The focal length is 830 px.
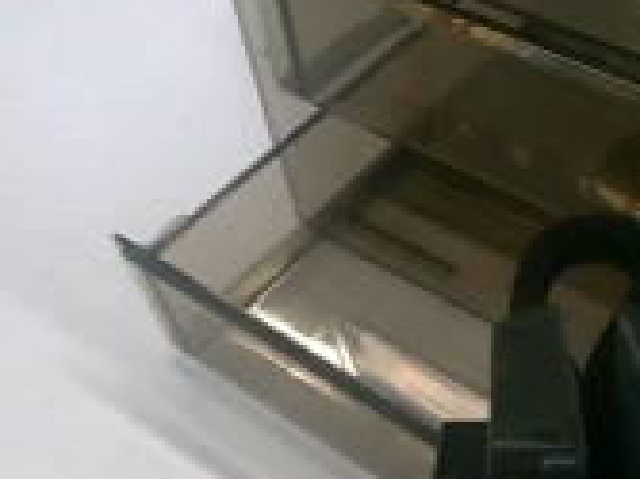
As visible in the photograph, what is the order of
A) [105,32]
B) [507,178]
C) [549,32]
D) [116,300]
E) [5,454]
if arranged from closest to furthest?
[549,32], [507,178], [5,454], [116,300], [105,32]

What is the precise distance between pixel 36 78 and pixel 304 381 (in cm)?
13.3

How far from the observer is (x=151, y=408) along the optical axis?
0.16m

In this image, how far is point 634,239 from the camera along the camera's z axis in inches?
4.03

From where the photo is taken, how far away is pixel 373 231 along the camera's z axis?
18.2 cm

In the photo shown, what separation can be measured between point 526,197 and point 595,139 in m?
0.02

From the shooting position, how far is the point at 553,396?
0.253ft

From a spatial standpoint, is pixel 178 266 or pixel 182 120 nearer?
pixel 178 266

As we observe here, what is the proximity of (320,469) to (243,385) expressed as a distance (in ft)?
0.07

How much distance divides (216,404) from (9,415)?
37mm

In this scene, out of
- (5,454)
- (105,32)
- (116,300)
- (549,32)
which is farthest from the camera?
(105,32)

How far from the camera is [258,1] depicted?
0.480 ft

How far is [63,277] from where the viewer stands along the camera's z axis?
18.2cm

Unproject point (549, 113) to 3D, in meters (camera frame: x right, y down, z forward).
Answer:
(0.033, -0.018, 0.117)

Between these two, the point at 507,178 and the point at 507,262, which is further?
the point at 507,262

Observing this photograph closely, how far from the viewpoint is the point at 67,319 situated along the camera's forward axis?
0.572 ft

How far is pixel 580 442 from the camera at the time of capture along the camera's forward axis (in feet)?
0.23

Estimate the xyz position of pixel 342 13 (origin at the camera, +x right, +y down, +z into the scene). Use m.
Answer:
(0.004, -0.035, 0.135)

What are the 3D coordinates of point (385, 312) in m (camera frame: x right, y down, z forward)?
(0.013, 0.015, 0.167)

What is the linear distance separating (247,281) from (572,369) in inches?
3.78

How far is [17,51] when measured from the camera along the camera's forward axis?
0.785 feet

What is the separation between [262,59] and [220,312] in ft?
0.16

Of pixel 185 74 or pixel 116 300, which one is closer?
pixel 116 300
